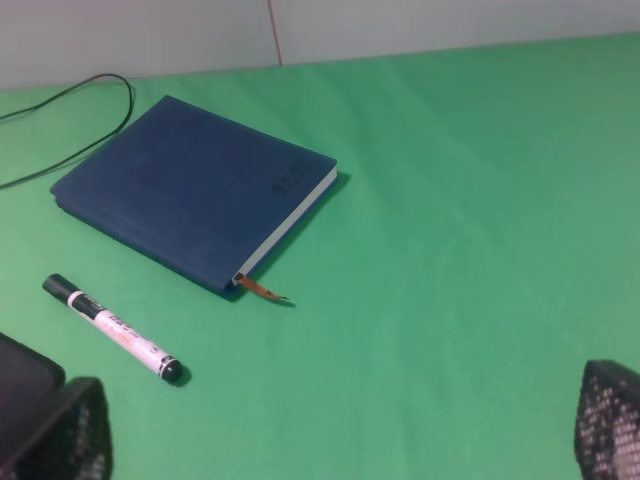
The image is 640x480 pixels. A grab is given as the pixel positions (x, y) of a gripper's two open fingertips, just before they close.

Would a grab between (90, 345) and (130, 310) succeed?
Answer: Yes

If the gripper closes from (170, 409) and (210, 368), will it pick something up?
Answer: No

